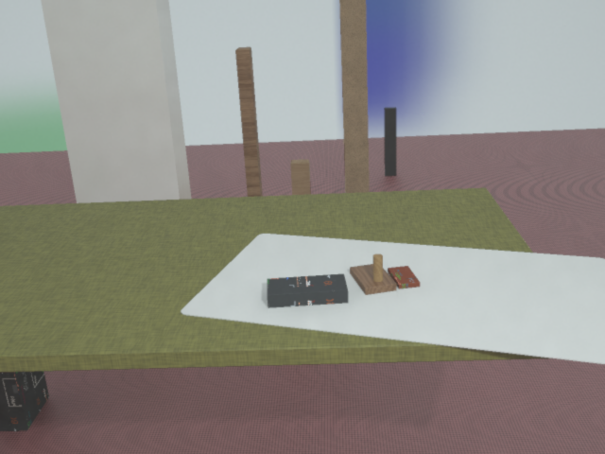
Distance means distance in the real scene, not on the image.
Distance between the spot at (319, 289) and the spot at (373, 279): 9.8 centimeters
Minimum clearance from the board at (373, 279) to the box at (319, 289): 2.2 centimeters
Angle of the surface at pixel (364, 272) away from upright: 90 degrees
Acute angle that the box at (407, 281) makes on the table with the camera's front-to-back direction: 7 degrees
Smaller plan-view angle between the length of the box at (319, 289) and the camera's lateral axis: 2 degrees
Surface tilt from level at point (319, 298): 90 degrees
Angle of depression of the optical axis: 21 degrees
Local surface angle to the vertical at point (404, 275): 90 degrees
